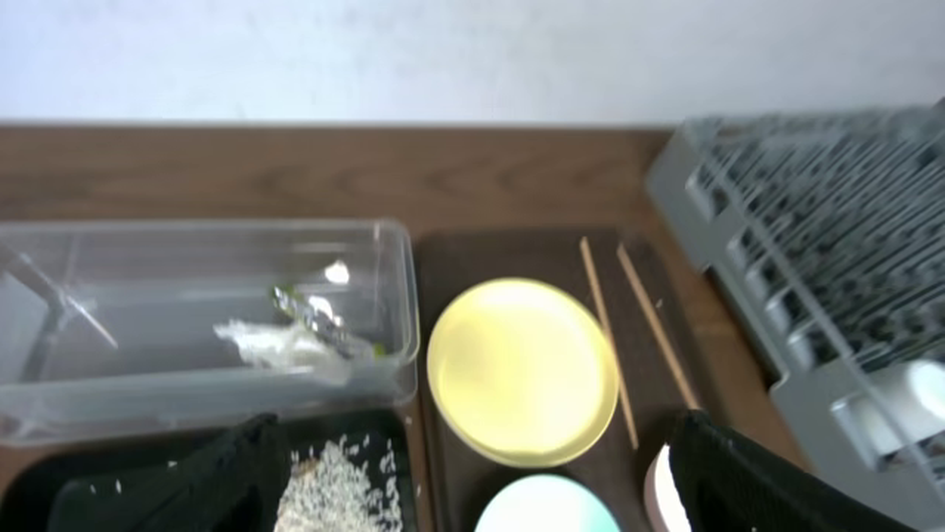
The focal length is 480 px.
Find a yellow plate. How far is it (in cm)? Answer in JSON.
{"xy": [520, 355], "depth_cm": 47.5}
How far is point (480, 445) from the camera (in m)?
0.414
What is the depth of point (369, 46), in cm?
53.3
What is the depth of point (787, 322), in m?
0.482
